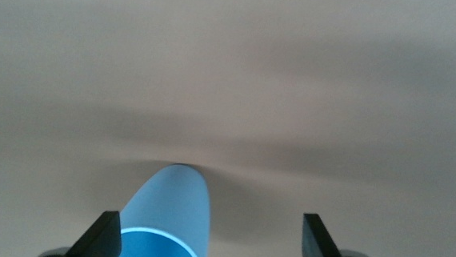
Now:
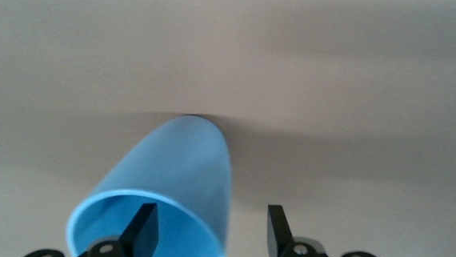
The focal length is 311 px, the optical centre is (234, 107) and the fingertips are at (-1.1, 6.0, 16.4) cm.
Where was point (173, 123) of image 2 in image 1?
[166, 171]
